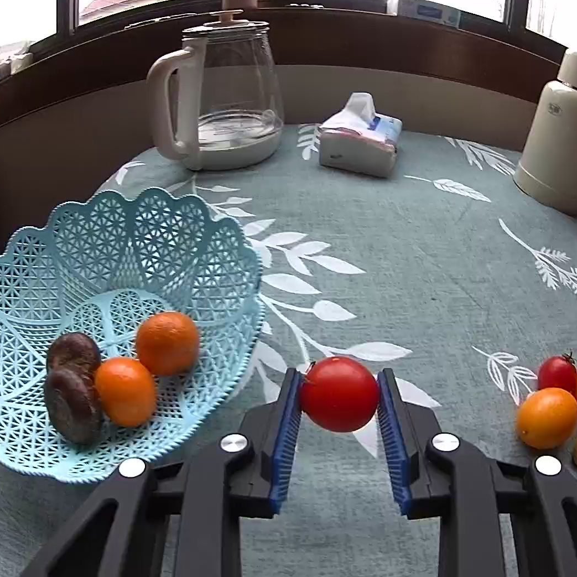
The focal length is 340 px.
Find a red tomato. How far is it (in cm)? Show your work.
Position in the image: (338, 392)
Edge pixels: (326, 429), (352, 359)
Size in pixels = sqrt((352 - 326)^2 + (429 - 359)^2) = 75 px
True size ≈ 2.7 cm
Distance = focal length * true size / size in pixels = 340 * 2.7 / 75 = 12.2 cm
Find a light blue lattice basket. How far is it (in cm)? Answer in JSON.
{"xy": [108, 263], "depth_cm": 22.6}
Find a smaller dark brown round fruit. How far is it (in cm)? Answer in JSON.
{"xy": [71, 397], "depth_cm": 12.3}
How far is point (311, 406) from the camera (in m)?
0.114
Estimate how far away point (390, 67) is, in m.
0.534
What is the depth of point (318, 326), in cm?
22.9
